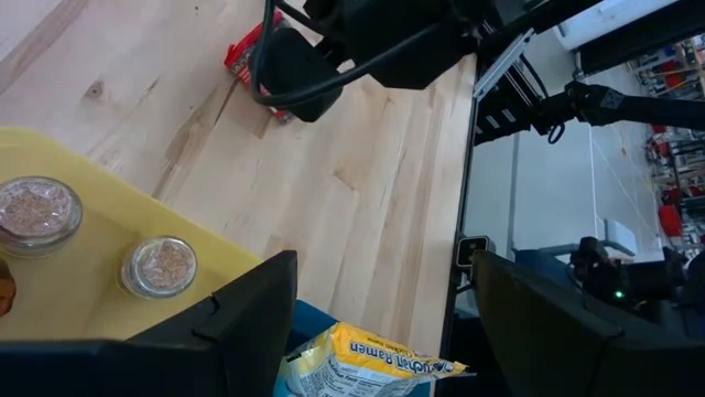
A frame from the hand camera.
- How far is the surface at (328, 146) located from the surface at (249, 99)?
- about 0.100 meters
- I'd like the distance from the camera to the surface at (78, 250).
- about 0.237 meters
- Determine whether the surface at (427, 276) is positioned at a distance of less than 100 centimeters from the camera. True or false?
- true
